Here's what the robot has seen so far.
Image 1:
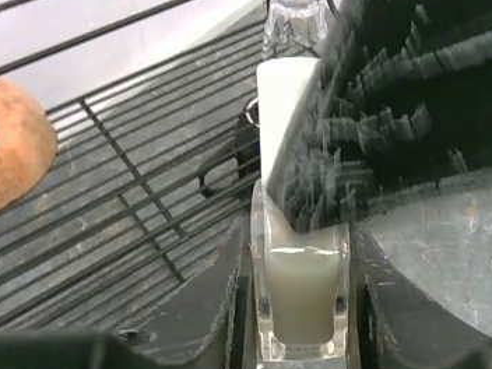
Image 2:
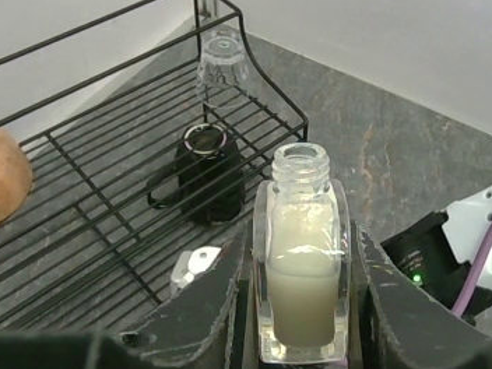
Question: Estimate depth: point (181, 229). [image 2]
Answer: 27.7 inches.

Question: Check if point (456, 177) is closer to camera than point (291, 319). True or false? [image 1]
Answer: True.

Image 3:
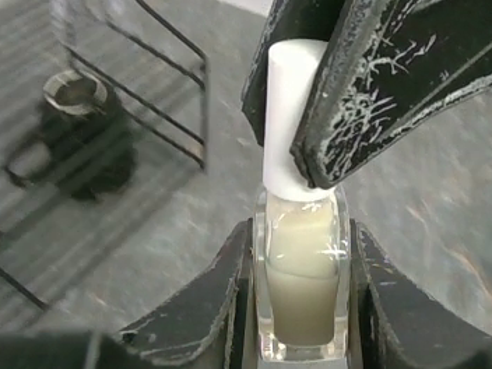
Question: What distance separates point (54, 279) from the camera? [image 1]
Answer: 21.6 inches.

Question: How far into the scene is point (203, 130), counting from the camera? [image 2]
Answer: 25.2 inches.

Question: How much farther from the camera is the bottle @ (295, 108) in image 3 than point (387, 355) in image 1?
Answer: 1.2 inches.

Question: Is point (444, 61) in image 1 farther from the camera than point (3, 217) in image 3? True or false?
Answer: False.

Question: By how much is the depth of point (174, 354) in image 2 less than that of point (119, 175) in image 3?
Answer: 19.8 inches.

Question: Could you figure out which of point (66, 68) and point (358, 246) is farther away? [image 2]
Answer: Point (66, 68).

